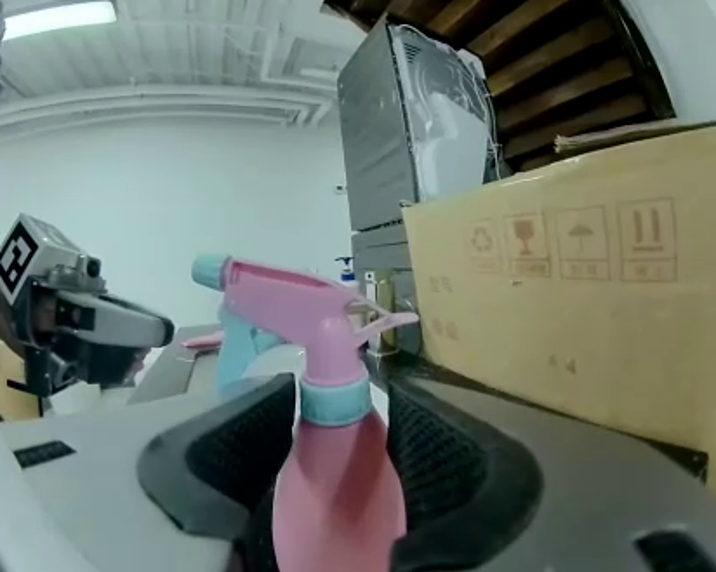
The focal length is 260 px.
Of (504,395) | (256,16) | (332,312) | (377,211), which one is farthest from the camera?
(256,16)

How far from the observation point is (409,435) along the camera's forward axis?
9.3cm

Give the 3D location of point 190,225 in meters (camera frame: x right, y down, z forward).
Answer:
(-1.472, -0.496, 2.007)

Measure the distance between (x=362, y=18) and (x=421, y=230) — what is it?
5.999 feet

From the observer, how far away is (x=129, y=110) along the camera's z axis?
4.894 feet

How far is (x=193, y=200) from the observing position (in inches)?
78.44

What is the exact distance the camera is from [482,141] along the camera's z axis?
2.804 feet

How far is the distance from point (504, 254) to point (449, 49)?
1117mm

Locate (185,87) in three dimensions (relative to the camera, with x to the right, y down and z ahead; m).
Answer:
(-1.390, -1.540, 1.478)

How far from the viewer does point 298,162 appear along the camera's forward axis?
7.886 ft

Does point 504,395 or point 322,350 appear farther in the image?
point 504,395

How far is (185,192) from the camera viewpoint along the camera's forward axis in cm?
194.8

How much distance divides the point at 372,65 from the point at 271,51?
1.145 m

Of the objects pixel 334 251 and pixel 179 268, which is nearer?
pixel 179 268

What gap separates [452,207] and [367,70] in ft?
3.080

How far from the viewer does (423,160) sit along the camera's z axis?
77.9 cm

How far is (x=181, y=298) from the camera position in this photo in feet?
6.694

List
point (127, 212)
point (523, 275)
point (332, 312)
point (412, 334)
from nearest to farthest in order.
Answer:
1. point (332, 312)
2. point (523, 275)
3. point (412, 334)
4. point (127, 212)

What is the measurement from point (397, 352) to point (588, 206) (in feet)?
1.354

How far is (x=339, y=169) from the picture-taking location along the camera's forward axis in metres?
2.619

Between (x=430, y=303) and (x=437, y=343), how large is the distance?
0.073m

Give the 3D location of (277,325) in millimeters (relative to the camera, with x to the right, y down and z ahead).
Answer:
(-32, 17, 104)

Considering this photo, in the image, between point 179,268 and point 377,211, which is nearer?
point 377,211
